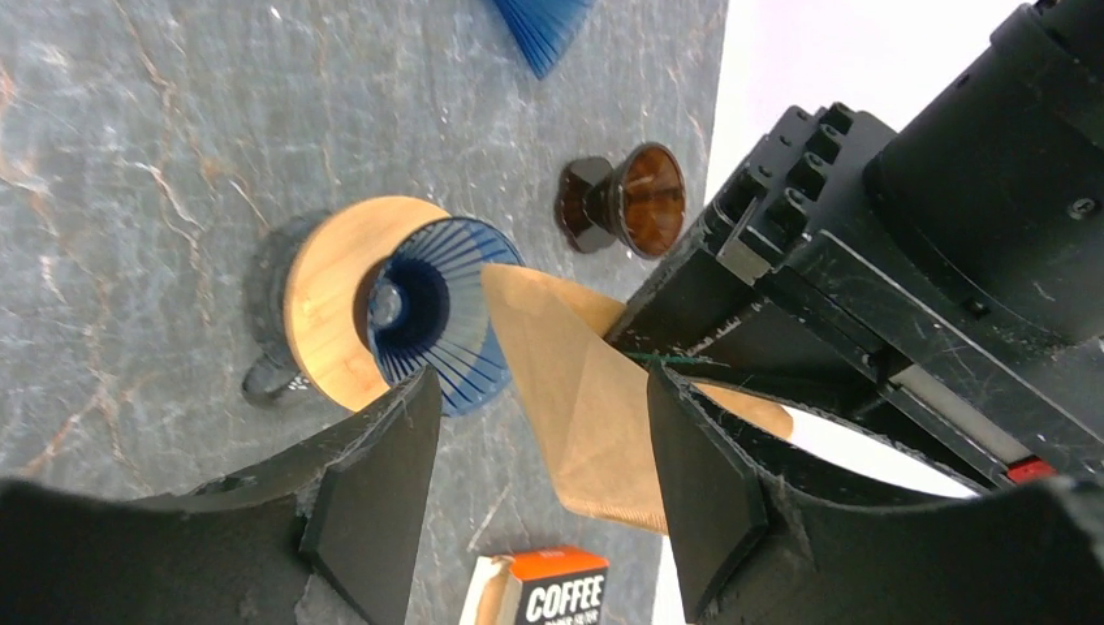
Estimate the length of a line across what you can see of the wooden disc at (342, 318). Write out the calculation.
Physical size ~ 10.2 cm
Edge pixels: (319, 388), (384, 197)
Apparent size = sqrt((384 - 319)**2 + (388 - 197)**2) = 202 px
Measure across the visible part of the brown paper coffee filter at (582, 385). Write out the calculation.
Physical size ~ 9.7 cm
Edge pixels: (543, 274), (632, 525)
Apparent size = sqrt((632 - 543)**2 + (525 - 274)**2) = 266 px
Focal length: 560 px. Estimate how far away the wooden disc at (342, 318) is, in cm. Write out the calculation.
Depth = focal length * physical size / apparent size = 560 * 10.2 / 202 = 28.3 cm
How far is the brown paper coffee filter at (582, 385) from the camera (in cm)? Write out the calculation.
Depth = focal length * physical size / apparent size = 560 * 9.7 / 266 = 20.4 cm
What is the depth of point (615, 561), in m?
0.66
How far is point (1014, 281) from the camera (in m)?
0.10
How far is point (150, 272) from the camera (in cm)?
31.0
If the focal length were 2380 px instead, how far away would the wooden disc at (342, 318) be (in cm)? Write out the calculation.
Depth = focal length * physical size / apparent size = 2380 * 10.2 / 202 = 120.2 cm
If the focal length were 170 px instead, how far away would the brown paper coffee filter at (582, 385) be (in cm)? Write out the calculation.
Depth = focal length * physical size / apparent size = 170 * 9.7 / 266 = 6.2 cm
